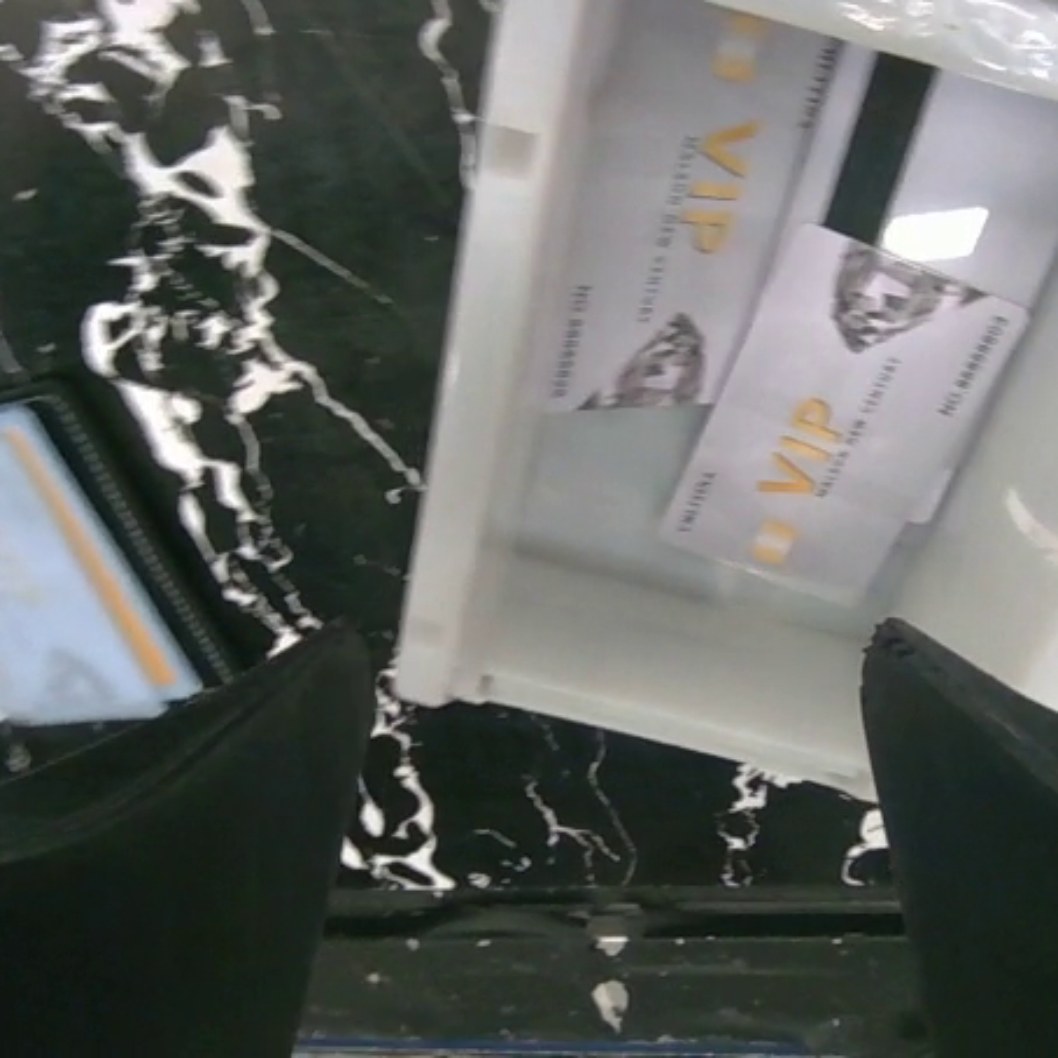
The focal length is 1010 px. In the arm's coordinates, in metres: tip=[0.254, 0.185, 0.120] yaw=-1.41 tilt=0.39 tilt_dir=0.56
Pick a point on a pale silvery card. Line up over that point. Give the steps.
Pale silvery card: pixel (882, 341)
Spot straight below the gripper: (674, 399)
Gap right in the picture ≈ 0.045 m
Gap up in the picture ≈ 0.013 m
Picture right, in the arm's axes = (cos(yaw), sin(yaw)) = (cos(-1.41), sin(-1.41)) = (0.160, -0.987)
Picture up, in the arm's axes = (-sin(yaw), cos(yaw)) = (0.987, 0.160)
Move = gap right × picture right + gap up × picture up = 0.045 × (0.160, -0.987) + 0.013 × (0.987, 0.160) = (0.020, -0.042) m
Target = tip + move = (0.254, 0.185) + (0.020, -0.042) = (0.274, 0.143) m
Length of the move = √(0.020² + (-0.042)²) = 0.047 m
Already lined up (within 0.02 m)? 0.047 ≥ 0.02, so no
